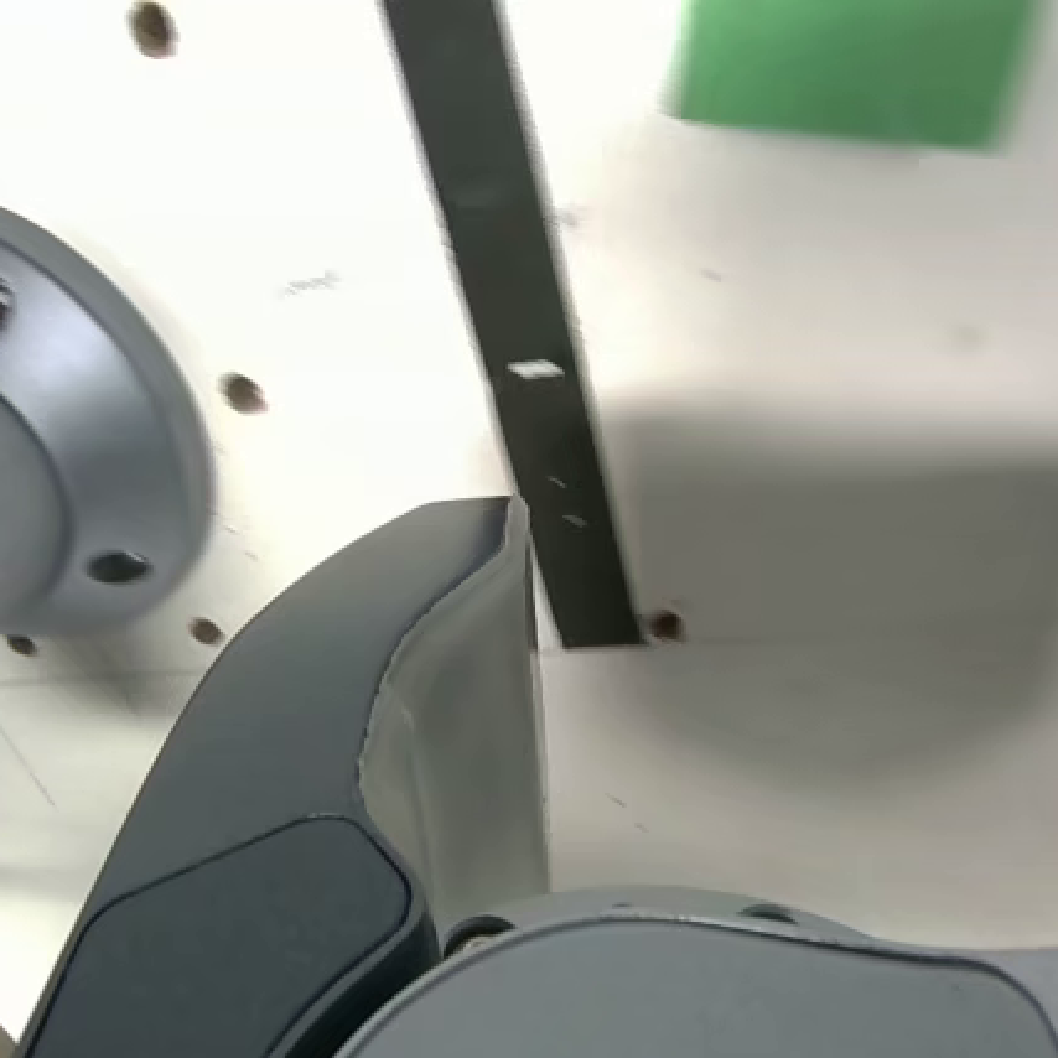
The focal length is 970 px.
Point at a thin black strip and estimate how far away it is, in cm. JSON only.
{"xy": [454, 55], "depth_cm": 15.8}
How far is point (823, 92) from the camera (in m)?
0.116
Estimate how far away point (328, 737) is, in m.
0.084
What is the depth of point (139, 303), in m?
0.195
